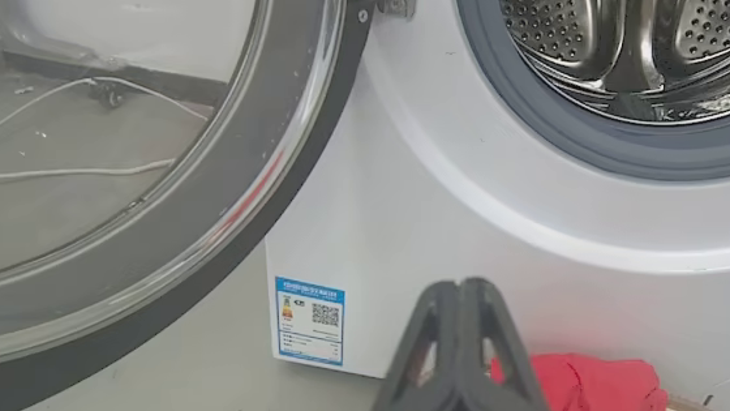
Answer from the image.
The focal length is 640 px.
less depth (point (438,161) vs point (0,174)): Point (0,174)
which nearer point (28,231) or point (379,47): Point (28,231)
point (147,121) z distance from camera: 35.4 cm
